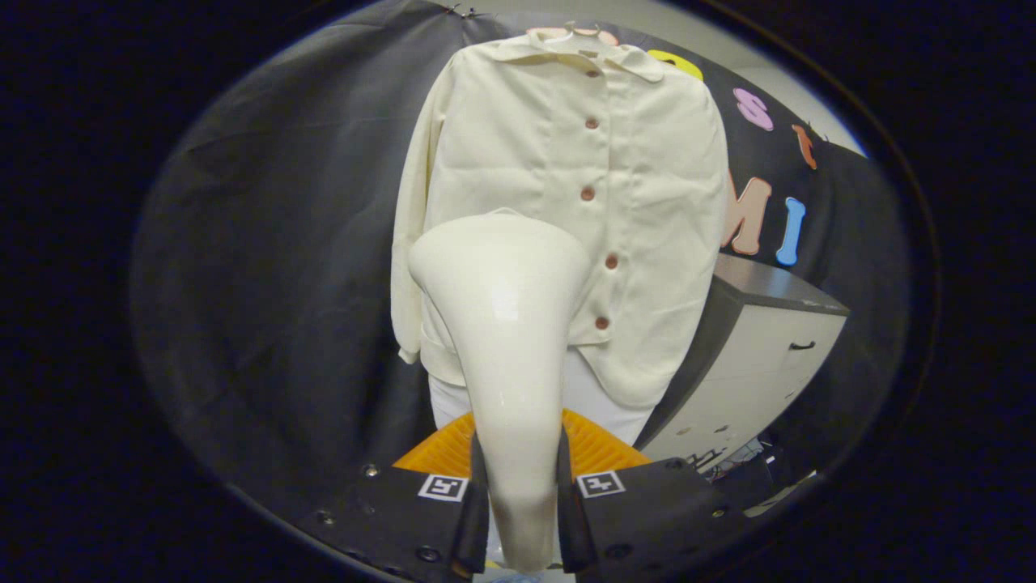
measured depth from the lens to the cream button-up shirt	9 in
